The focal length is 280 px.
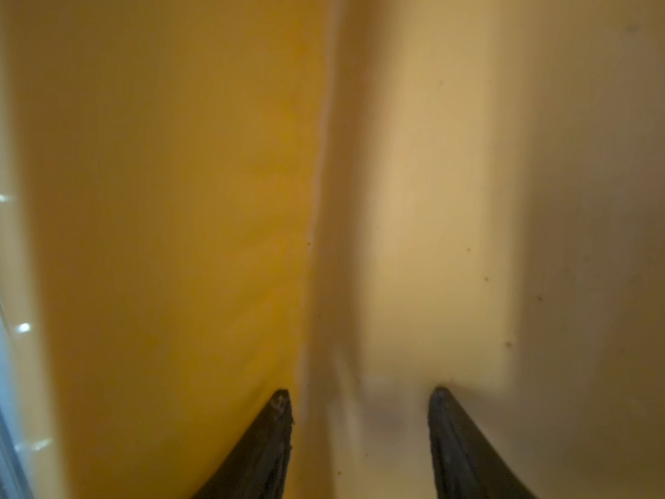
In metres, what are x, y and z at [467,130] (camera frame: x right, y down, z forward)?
(0.038, -0.031, 0.075)

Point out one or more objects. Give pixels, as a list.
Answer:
- yellow floor [167,216]

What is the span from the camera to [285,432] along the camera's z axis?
0.301ft

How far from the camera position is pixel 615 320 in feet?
0.244

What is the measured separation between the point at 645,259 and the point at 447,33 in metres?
0.078

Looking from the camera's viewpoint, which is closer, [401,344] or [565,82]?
[565,82]

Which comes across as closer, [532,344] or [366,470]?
[532,344]

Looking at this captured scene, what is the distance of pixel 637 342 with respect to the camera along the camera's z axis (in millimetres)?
74

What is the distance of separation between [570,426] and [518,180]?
2.96 inches

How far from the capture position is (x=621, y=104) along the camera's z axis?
0.065 meters

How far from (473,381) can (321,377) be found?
0.173ft

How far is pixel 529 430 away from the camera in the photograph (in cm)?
8.7

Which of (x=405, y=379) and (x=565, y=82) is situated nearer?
(x=565, y=82)

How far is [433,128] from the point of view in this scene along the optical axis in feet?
0.254

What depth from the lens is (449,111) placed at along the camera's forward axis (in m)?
0.075

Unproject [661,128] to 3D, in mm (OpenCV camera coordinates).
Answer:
(82, -28, 63)

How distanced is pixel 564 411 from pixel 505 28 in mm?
106

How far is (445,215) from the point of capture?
0.267 feet
